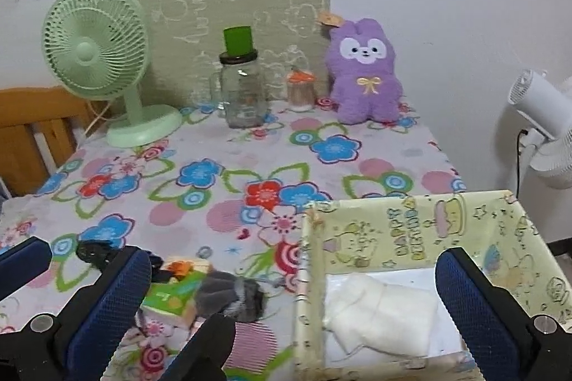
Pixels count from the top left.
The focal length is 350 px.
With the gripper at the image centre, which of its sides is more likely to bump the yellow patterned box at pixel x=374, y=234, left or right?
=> Right.
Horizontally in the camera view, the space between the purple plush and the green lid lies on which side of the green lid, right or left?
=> Right.
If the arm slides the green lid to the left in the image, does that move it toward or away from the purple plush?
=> Away from.
